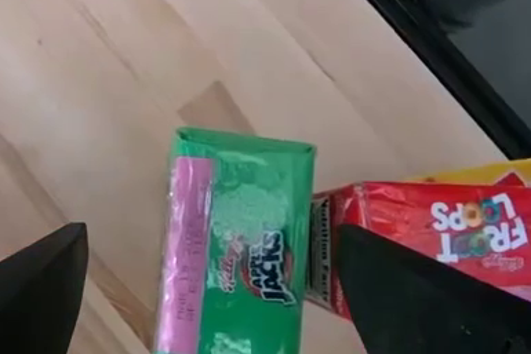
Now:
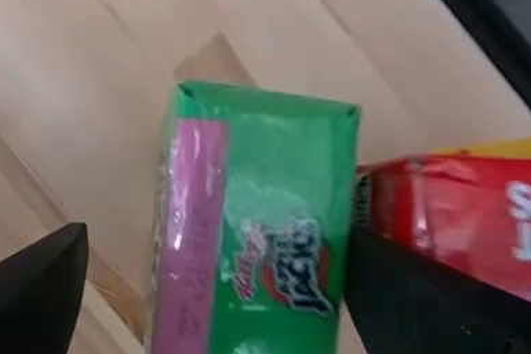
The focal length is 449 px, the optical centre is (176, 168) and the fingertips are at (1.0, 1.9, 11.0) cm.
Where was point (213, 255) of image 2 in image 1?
[203, 257]
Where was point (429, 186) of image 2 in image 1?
[371, 205]
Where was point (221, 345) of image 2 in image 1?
[209, 326]
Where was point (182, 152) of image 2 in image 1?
[180, 181]
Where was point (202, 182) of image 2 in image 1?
[194, 203]
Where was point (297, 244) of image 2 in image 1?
[266, 249]
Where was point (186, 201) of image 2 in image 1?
[182, 218]
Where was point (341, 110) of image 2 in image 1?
[300, 149]
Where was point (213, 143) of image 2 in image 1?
[202, 175]
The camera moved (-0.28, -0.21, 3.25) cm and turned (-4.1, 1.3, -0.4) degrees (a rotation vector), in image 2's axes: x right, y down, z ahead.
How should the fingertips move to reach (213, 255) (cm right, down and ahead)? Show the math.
In image 1: (203, 257)
Lens distortion: small
Without the rotation = (203, 257) rotated by (4.1, -1.3, 0.4) degrees = (192, 224)
Disparity in y = 224 - 255 = -31 px
Pixels from centre = 224 - 168 = 56 px
Depth = (focal length * move down - pixels from centre * move ahead) / disparity = (449 * (-0.21) - 56 * 3.25) / (-31) = (-94.29 - 182) / (-31) = -276.29 / (-31) = 8.9 cm
Right of the camera = (x - centre x) * depth / focal length = (213 - 176) * 8.9 / 449 = 0.7 cm
Down from the camera = (y - centre y) * depth / focal length = (255 - 168) * 8.9 / 449 = 1.7 cm
Offset = (right, down, depth) - fingertips = (0.7, 1.7, 8.9) - (1.0, 1.9, 11.0) = (-0.3, -0.2, -2.1) cm
Is that point where the fingertips would close? yes
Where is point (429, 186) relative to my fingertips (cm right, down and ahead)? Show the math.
In image 1: (371, 205)
Lens distortion: small
Without the rotation = (371, 205) rotated by (4.1, -1.3, 0.4) degrees = (358, 174)
Disparity in x = 358 - 429 = -71 px
Pixels from centre = 358 - 176 = 182 px
Depth = (focal length * move right - pixels from centre * move ahead) / disparity = (449 * (-0.28) - 182 * 3.25) / (-71) = (-125.72 - 591.5) / (-71) = -717.22 / (-71) = 10.1 cm
Right of the camera = (x - centre x) * depth / focal length = (429 - 176) * 10.1 / 449 = 5.7 cm
Down from the camera = (y - centre y) * depth / focal length = (186 - 168) * 10.1 / 449 = 0.4 cm
Offset = (right, down, depth) - fingertips = (5.7, 0.4, 10.1) - (1.0, 1.9, 11.0) = (4.7, -1.5, -0.9) cm
Is that point where the fingertips would close? maybe
